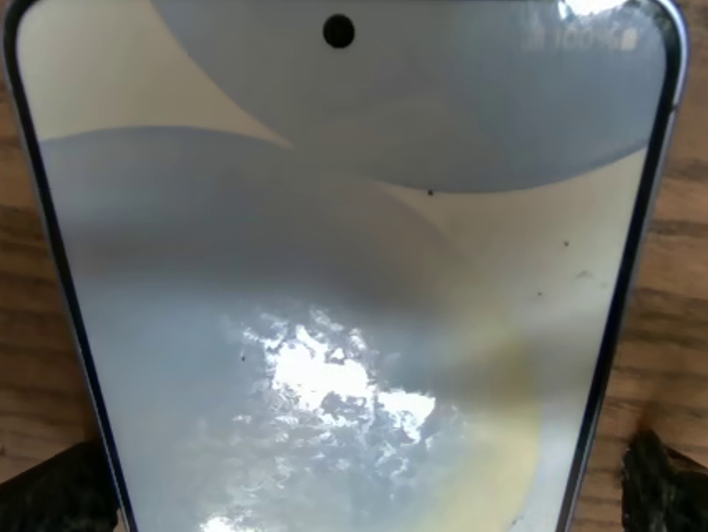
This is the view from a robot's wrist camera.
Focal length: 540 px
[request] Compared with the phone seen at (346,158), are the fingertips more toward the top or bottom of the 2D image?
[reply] bottom
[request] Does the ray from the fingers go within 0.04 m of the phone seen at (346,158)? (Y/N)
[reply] N
